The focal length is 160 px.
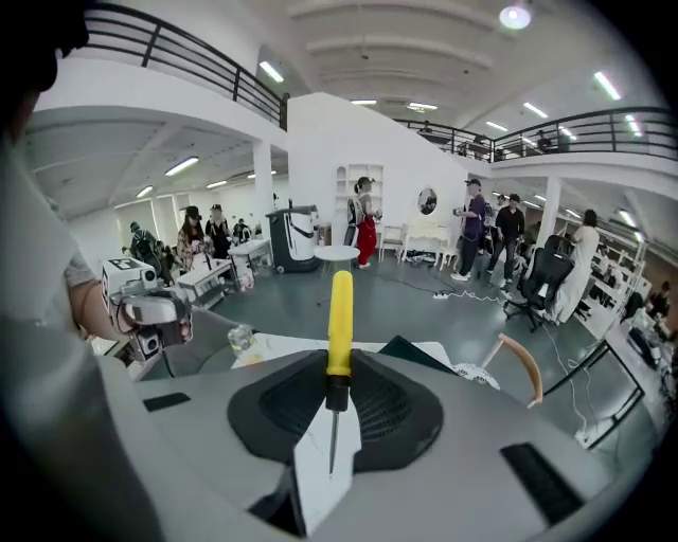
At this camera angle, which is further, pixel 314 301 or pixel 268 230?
pixel 268 230

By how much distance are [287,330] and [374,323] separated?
893mm

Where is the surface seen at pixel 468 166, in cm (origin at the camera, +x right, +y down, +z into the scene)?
(340.4, -288.1, 314.1)

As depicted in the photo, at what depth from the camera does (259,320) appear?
5.426ft

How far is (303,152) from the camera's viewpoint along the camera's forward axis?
278.2 centimetres

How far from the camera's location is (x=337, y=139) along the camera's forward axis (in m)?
2.530

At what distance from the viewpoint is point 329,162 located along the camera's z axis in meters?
2.761

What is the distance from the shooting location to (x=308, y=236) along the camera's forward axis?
247.3 cm

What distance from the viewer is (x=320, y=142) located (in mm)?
2619

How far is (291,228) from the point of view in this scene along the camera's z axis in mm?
2299

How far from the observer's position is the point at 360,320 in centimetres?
164.9

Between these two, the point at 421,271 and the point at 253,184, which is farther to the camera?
the point at 253,184

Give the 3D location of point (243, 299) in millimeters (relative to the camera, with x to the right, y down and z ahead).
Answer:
(-1357, 347, 1985)

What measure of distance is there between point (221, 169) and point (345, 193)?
4.200 m

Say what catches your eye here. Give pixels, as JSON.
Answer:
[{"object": "yellow-handled screwdriver", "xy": [339, 306]}]

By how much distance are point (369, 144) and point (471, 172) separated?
310.8 centimetres

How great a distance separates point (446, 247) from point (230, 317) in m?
3.740

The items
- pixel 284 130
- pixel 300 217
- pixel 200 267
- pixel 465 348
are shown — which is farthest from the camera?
pixel 284 130
